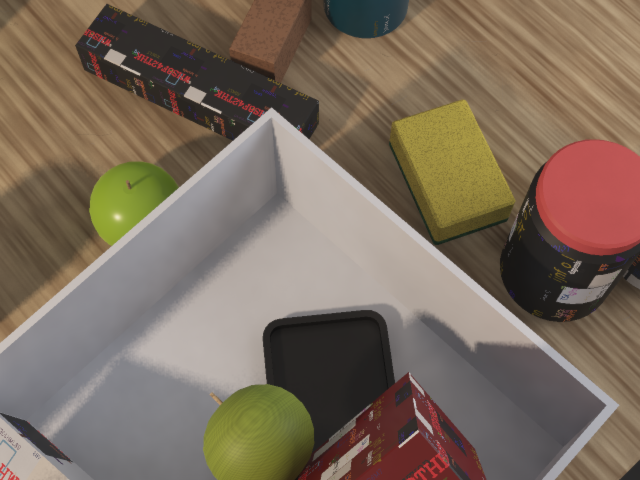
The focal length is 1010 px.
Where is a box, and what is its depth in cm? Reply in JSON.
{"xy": [187, 76], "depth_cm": 80.5}
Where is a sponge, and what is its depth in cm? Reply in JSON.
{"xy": [450, 172], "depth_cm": 77.5}
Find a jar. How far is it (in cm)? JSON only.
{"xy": [574, 231], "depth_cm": 64.2}
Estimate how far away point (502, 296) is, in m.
0.77
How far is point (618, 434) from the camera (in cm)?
73.0
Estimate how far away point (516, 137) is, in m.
0.83
